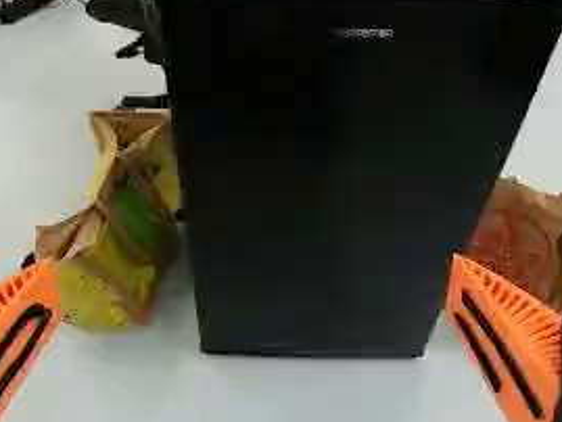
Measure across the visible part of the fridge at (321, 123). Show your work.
Physical size ≈ 44.4 cm
Opposite edges: (174, 123), (521, 123)
Size in pixels = 521 - 174 = 347 px
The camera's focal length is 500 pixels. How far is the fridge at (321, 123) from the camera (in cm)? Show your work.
Depth = focal length * physical size / size in pixels = 500 * 44.4 / 347 = 64.0 cm
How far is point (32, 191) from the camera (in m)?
1.39
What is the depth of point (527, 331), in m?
0.14
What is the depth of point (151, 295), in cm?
112.4
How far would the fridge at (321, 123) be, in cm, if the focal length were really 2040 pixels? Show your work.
Depth = focal length * physical size / size in pixels = 2040 * 44.4 / 347 = 261.0 cm
